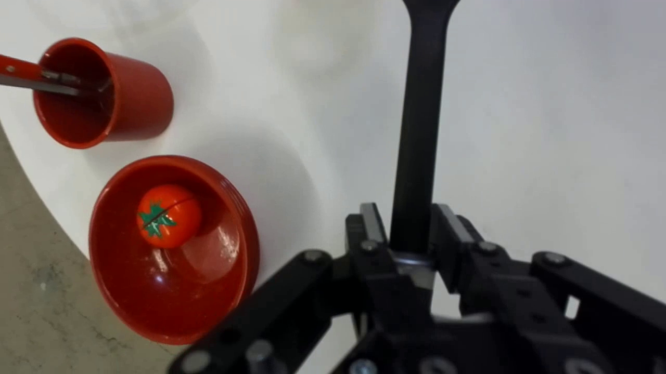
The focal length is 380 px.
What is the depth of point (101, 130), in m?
0.363
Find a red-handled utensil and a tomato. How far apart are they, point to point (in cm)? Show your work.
Red-handled utensil: pixel (20, 70), depth ≈ 29.6 cm
Tomato: pixel (169, 215), depth ≈ 32.1 cm
Offset across the image ≈ 15.5 cm
Depth offset = 32.1 - 29.6 = 2.5 cm
Straight-line distance = sqrt(offset across the image^2 + depth offset^2) = sqrt(15.5^2 + 2.5^2) = 15.7 cm
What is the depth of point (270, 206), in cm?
38.0
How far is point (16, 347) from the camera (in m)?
1.679
